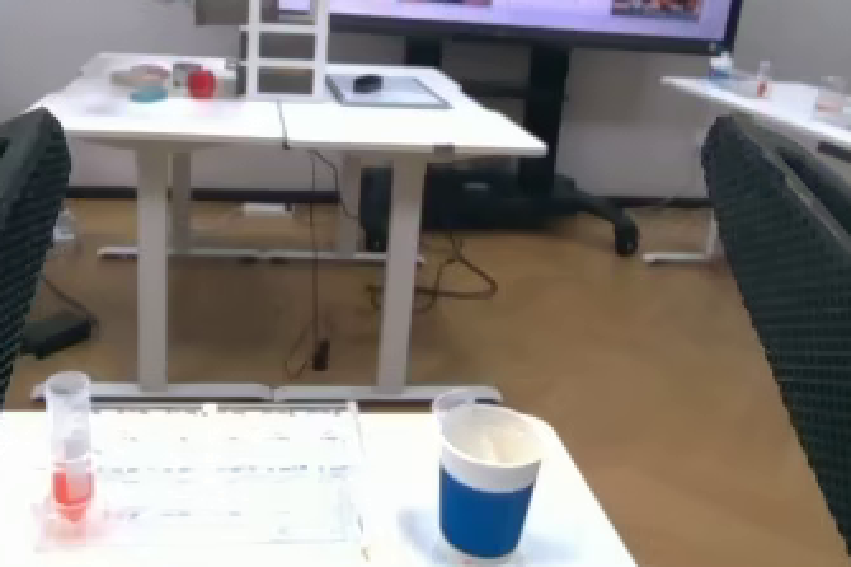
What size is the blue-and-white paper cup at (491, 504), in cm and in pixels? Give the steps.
Real size ≈ 10.5 cm
Edge pixels: (491, 405), (491, 558)
Apparent size = 558 - 405 = 153 px
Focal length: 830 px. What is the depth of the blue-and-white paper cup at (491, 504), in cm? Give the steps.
Distance = focal length * real size / apparent size = 830 * 10.5 / 153 = 57.0 cm
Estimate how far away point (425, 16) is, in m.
3.146
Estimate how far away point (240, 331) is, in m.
2.444
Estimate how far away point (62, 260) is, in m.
2.872
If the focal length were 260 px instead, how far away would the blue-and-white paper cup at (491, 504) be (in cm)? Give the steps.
Distance = focal length * real size / apparent size = 260 * 10.5 / 153 = 17.8 cm
